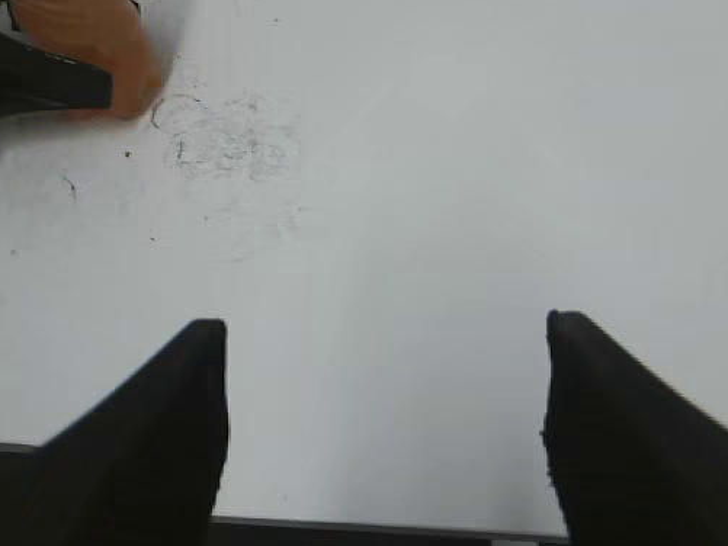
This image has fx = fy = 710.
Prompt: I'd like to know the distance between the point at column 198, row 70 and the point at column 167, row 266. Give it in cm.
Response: 13cm.

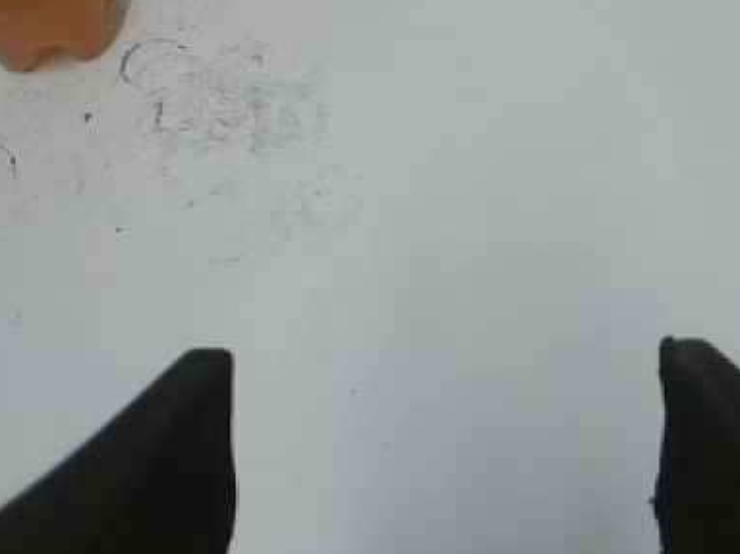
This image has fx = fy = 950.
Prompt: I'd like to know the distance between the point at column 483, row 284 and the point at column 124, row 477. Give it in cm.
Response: 27cm.

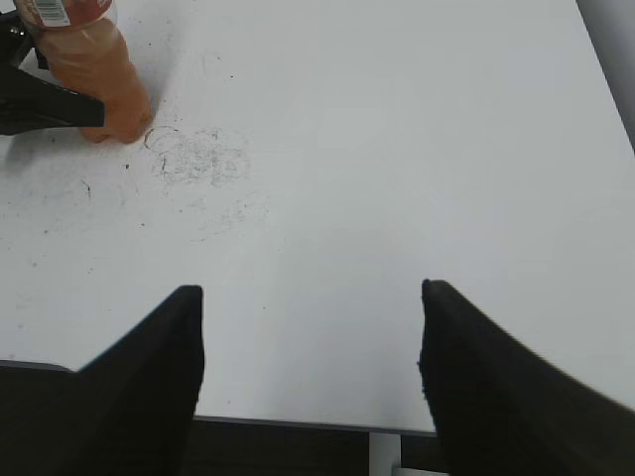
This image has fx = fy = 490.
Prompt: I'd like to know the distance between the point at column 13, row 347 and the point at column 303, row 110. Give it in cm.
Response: 28cm.

